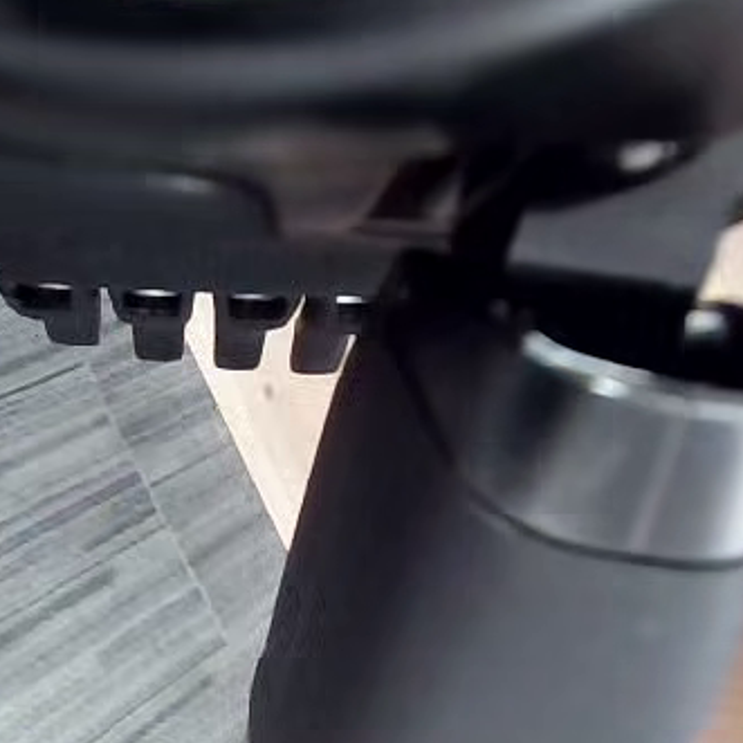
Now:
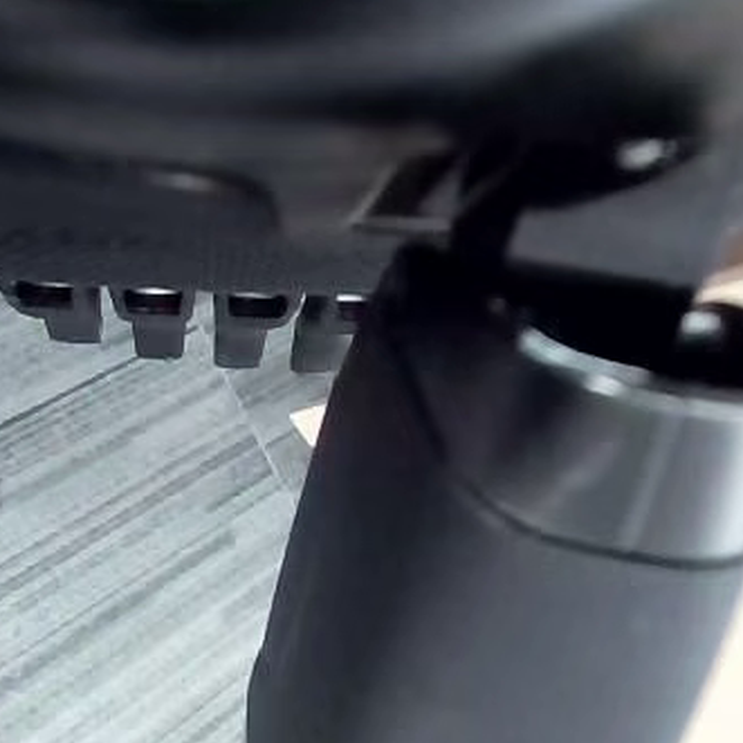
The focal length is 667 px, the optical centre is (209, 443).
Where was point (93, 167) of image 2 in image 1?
on the gripper
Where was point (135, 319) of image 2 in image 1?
on the gripper
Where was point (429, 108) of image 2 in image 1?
on the gripper
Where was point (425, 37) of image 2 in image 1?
on the gripper
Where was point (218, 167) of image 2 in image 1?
on the gripper
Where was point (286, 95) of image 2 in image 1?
on the gripper
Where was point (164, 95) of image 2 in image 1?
on the gripper
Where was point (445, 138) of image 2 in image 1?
on the gripper
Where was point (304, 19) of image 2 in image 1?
on the gripper
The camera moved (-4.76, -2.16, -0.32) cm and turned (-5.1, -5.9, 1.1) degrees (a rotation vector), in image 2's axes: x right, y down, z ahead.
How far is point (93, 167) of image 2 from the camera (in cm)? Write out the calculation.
In image 1: it moves with the camera, so can't triangulate
Depth by eye ≈ 5.0 cm
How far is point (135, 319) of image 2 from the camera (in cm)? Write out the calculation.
In image 1: it moves with the camera, so can't triangulate
Depth by eye ≈ 12.6 cm
